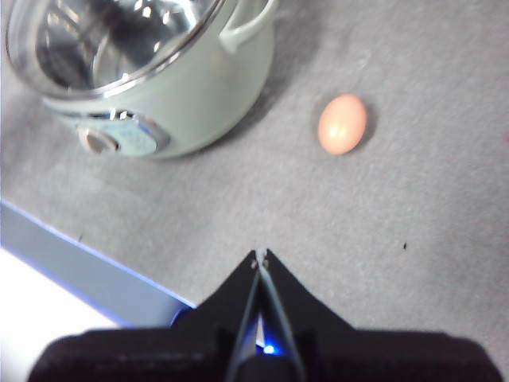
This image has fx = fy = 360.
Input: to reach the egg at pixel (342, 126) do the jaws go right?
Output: Yep
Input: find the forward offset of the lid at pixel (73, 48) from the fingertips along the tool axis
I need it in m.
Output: Still 0.306 meters.
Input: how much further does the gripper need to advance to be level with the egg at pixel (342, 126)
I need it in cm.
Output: Still 21.5 centimeters.
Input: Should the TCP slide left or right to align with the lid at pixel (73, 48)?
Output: It's left for the lid at pixel (73, 48).
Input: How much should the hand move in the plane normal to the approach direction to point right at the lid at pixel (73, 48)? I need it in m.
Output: It's 0.203 meters to the left and 0.074 meters up.
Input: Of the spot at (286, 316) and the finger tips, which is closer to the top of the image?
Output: The finger tips are nearer the top of the image than the spot at (286, 316).
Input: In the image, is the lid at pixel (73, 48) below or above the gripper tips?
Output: The lid at pixel (73, 48) appears above the gripper tips in the image.
